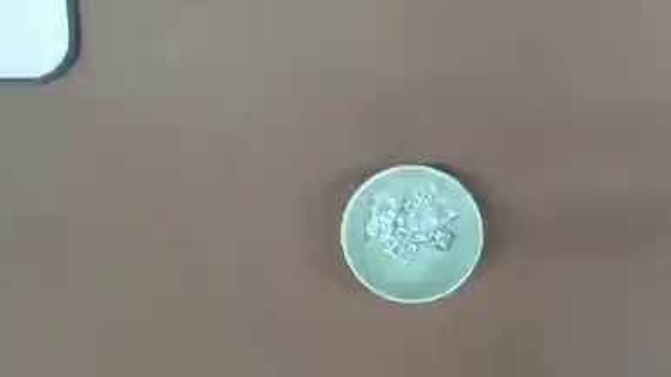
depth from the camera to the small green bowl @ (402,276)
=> ~60.3 cm.
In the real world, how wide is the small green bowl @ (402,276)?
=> ~12.3 cm.
